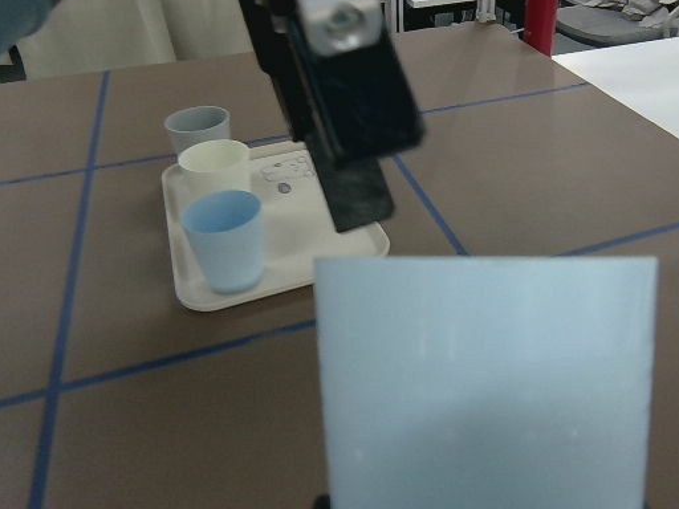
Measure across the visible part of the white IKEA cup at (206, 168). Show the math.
Physical span ≈ 6.9 cm
Edges: (182, 172), (248, 162)
Span in pixels = √((248 − 182)² + (172 − 162)²) = 67 px
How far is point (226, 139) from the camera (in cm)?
76.8
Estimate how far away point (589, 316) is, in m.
0.111
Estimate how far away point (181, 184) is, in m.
0.793
